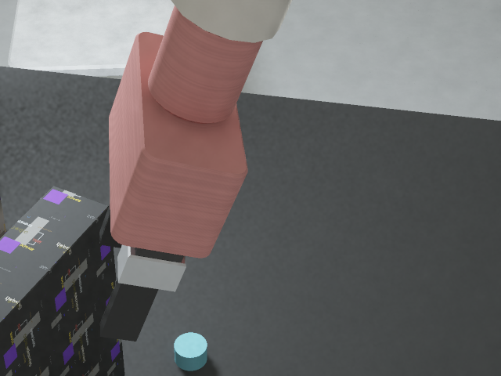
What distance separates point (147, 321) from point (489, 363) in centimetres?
34.8

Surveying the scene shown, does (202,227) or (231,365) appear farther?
(231,365)

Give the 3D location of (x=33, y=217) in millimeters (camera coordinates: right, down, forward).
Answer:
(-178, 24, 827)

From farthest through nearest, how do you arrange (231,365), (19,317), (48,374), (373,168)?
(373,168) > (231,365) > (48,374) > (19,317)

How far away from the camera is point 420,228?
45.46 inches

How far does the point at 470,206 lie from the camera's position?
46.68 inches

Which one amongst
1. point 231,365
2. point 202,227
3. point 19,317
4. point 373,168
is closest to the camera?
point 202,227

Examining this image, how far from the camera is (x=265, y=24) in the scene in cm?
44.6

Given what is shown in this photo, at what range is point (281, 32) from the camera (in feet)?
10.431

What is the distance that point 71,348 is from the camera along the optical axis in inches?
33.80

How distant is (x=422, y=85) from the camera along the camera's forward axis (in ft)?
9.753

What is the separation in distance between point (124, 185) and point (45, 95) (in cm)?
89.2

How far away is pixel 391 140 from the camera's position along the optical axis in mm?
1279

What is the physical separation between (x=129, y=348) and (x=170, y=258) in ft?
1.751

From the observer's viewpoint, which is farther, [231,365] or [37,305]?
[231,365]

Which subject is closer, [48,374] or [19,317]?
[19,317]

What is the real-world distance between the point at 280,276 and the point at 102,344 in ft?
0.815

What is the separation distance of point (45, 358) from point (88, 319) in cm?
6.2

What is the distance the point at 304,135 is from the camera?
1283 mm

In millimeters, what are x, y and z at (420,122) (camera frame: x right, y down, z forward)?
(221, -85, 1309)

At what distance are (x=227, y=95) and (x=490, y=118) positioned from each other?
2.484 meters

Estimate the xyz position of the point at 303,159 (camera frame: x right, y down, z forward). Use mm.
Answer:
(65, -35, 1246)

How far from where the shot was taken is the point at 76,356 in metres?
0.872
